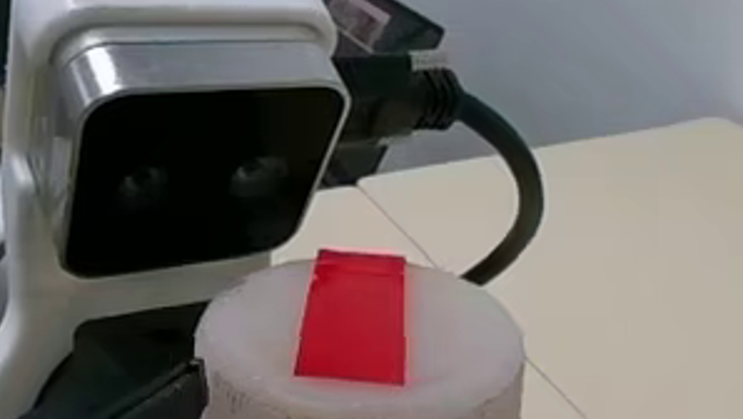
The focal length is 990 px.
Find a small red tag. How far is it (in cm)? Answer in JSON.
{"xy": [352, 332], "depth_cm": 11.9}
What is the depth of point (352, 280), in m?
0.131
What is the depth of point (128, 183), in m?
0.137
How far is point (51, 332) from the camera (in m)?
0.165
